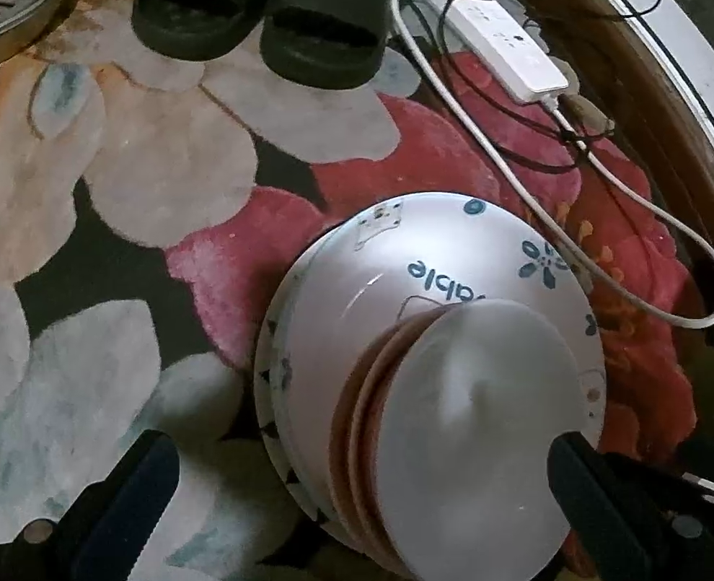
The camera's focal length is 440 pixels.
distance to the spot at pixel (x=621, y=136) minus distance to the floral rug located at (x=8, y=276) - 27 centimetres.
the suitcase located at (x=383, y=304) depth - Not in the image.
